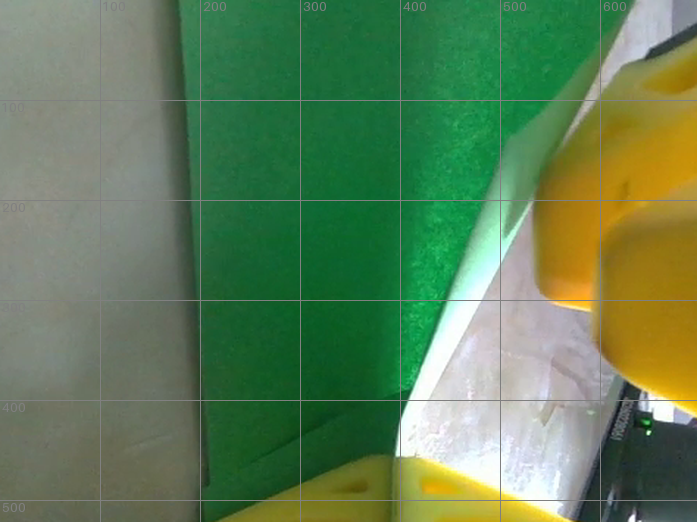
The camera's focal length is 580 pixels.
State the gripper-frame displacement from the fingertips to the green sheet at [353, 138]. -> 6 mm to the left, 52 mm up, 17 mm forward.
